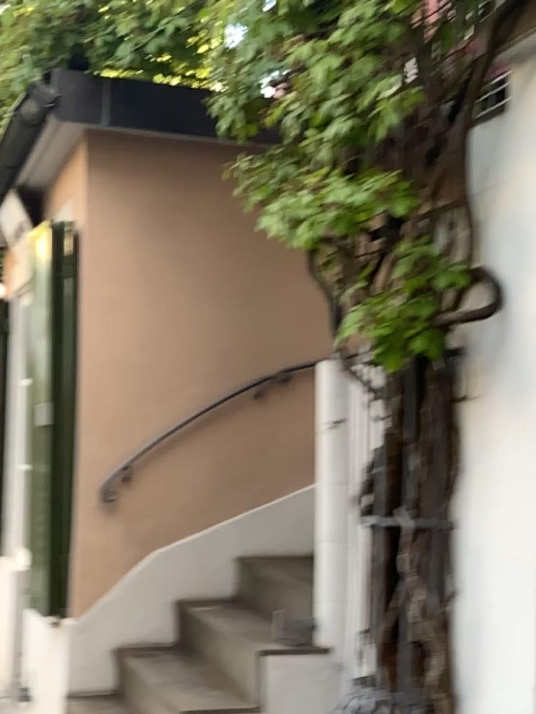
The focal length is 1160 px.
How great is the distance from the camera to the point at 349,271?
151 inches

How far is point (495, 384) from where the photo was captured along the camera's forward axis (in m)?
3.04

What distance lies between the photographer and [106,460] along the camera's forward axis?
16.0 ft

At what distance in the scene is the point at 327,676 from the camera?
3.88 metres

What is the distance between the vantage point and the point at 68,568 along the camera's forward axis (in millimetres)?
4843

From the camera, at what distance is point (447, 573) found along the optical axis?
10.4ft

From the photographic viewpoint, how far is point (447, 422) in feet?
10.7

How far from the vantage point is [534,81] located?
118 inches

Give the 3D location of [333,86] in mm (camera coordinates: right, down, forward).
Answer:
(188, -767, 3359)

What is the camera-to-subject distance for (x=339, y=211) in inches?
127
